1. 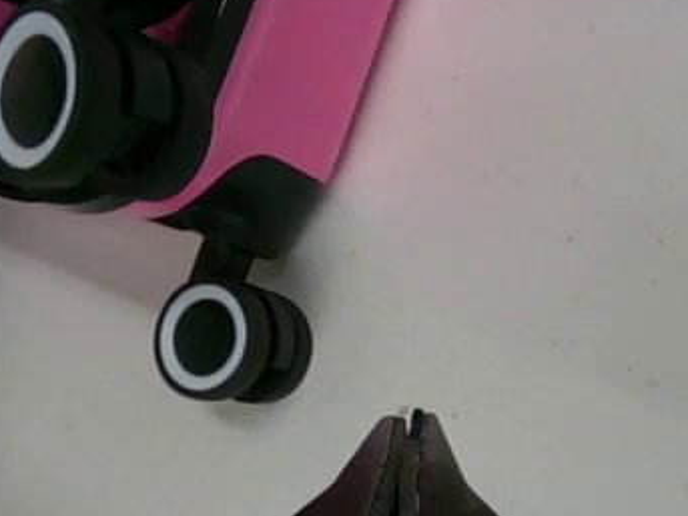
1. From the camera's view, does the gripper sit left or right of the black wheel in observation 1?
right
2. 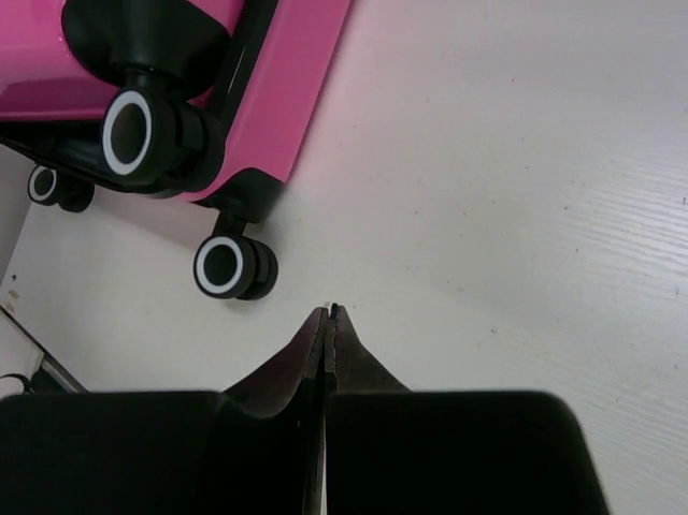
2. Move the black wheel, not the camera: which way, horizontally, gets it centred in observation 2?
right
